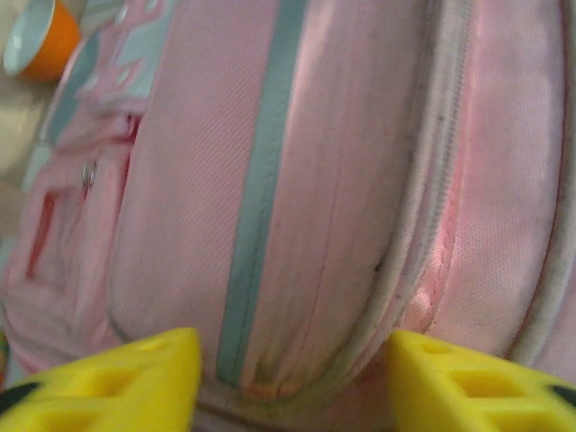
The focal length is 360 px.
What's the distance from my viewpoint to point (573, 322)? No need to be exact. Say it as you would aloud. Nine centimetres.
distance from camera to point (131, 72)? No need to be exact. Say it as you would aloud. Twenty-two centimetres.
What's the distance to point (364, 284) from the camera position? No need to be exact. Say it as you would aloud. Ten centimetres.
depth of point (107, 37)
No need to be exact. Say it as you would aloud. Twenty-six centimetres.
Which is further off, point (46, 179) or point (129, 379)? Point (46, 179).
